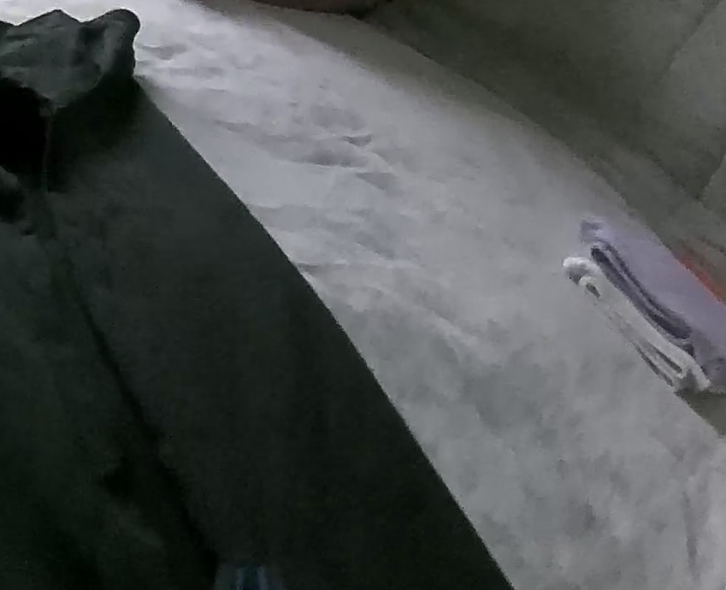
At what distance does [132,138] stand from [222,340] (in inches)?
7.19

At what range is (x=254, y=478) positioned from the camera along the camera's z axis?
0.674 feet

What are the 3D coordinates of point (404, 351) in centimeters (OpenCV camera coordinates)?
(2.0, 2.7, 30.9)

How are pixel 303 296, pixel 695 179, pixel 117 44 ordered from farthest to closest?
pixel 695 179 > pixel 117 44 > pixel 303 296

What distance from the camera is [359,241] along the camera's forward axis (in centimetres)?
38.9

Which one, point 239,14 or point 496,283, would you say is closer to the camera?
point 496,283

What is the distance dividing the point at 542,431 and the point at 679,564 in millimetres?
103

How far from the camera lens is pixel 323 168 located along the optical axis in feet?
1.525

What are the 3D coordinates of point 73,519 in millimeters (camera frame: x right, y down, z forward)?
(-81, 62, 159)

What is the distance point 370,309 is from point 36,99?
0.704 feet

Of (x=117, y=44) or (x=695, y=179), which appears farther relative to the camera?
(x=695, y=179)

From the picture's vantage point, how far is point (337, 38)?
2.944 feet

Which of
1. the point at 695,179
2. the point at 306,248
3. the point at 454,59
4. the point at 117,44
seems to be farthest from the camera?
the point at 454,59

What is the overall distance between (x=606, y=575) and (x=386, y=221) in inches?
10.36

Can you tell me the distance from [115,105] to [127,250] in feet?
0.535

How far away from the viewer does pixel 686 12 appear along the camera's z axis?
0.808m

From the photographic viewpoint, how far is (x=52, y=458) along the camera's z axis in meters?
0.171

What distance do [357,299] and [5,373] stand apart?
0.598 ft

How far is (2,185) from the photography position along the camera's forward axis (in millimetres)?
267

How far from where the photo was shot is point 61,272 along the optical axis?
245mm

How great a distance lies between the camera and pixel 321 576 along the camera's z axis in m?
0.186

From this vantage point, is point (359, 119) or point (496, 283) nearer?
point (496, 283)

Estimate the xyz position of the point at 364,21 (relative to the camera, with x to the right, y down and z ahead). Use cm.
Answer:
(2.1, -51.0, 111.9)
